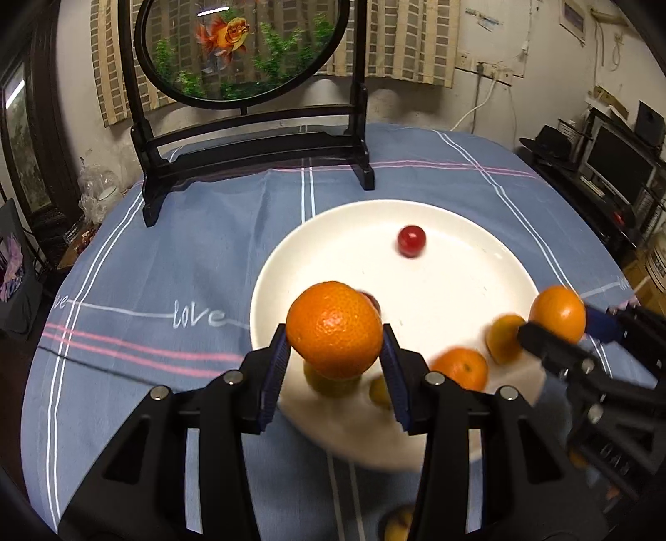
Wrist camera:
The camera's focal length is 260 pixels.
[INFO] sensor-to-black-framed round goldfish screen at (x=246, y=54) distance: 24.4 centimeters
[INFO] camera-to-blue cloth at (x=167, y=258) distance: 25.5 centimeters
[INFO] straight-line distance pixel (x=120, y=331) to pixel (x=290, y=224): 22.9 centimeters
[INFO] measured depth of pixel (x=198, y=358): 17.9 centimeters
